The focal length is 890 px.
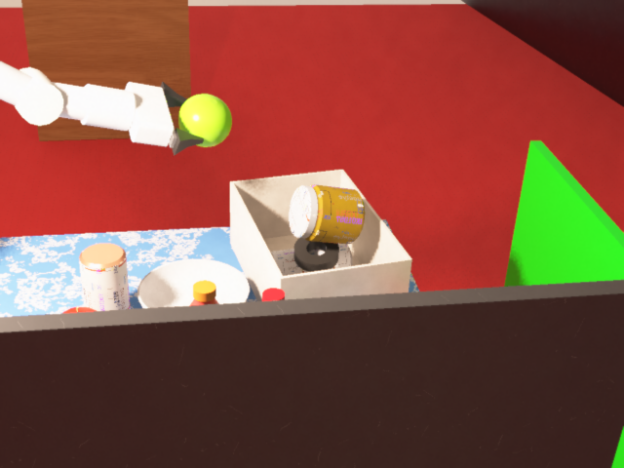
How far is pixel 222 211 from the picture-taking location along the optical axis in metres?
3.377

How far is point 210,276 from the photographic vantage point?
1.414 meters

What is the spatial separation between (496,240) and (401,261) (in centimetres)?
204.8

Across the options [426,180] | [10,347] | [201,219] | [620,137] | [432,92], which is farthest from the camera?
[432,92]

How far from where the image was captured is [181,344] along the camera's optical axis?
699 millimetres

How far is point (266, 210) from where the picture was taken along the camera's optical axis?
1535 mm

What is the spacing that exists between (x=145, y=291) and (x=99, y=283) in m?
0.105

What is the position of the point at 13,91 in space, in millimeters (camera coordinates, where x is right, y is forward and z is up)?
(-409, 1222, 195)

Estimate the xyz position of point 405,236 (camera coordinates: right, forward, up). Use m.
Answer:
(0.341, 3.270, -0.009)

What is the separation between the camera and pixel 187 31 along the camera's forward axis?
3.690 meters

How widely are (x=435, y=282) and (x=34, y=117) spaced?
6.458 feet

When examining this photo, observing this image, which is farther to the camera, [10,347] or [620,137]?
[620,137]

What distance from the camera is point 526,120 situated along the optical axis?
4249mm

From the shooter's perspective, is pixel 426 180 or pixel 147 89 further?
pixel 426 180

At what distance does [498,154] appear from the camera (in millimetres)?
3908

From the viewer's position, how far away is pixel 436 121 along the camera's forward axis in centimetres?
419.5

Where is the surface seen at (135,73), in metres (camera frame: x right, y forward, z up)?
(-0.742, 3.745, 0.673)

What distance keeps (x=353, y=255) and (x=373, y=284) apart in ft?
0.740

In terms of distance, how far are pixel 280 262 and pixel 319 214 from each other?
4.75 inches

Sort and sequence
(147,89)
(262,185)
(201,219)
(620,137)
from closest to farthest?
(147,89) < (262,185) < (201,219) < (620,137)

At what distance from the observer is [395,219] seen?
337.3cm

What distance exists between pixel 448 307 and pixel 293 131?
3357 mm

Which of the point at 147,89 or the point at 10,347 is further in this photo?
the point at 147,89
